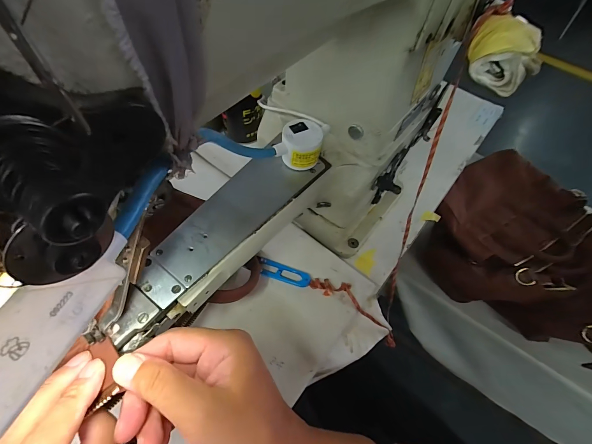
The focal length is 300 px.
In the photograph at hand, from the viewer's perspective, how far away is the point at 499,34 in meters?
0.184

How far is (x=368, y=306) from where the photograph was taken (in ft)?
1.264

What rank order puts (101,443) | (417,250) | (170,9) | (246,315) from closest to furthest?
1. (170,9)
2. (101,443)
3. (246,315)
4. (417,250)

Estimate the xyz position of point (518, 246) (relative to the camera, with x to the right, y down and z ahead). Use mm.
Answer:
(416, 47, 566)

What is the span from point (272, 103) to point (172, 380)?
0.277 meters

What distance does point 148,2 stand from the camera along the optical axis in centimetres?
7.6

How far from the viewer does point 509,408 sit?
0.754 m

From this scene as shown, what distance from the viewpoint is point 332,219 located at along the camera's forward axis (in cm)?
36.9

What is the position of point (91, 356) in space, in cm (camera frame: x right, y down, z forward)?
(-13.2, 8.7, 18.9)

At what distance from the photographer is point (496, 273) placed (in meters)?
0.533

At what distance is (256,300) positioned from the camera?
356 mm

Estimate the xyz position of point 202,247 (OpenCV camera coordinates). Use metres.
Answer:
(-0.075, 0.021, 0.238)

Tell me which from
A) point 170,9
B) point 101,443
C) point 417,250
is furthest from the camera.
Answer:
point 417,250

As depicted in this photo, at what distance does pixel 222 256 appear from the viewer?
238 mm

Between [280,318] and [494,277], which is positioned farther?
[494,277]

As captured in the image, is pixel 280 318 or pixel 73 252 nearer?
pixel 73 252

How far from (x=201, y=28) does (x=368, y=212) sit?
0.378 metres

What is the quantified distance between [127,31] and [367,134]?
235mm

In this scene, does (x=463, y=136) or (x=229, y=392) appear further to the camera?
(x=463, y=136)

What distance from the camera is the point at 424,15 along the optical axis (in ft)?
0.630

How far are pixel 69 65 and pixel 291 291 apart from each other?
31.7cm

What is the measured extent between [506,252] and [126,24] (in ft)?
2.125

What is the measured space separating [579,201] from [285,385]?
69.5 cm
